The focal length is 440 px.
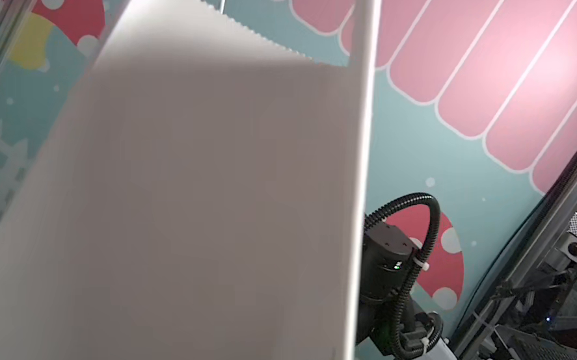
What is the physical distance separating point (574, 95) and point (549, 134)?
7.3cm

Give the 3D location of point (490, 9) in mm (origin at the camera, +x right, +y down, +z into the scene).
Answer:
(341, -269, 688)

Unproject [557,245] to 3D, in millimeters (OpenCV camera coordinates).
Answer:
(467, 106, 729)

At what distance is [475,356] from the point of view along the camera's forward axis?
794mm

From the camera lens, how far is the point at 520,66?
2.295ft

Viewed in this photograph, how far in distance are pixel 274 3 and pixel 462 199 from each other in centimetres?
46.5

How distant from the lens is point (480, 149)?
737 millimetres

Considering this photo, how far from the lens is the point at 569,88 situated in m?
0.696

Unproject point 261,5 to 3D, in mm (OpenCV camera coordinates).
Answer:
(-46, -289, 751)

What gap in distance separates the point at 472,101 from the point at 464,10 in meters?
0.145

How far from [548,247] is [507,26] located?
0.362 m

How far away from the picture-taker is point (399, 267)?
1.314 feet

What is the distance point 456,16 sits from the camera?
698mm

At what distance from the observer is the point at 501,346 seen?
78.2 cm

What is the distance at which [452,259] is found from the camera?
0.783 metres

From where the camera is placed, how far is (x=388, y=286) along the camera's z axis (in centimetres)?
40.7
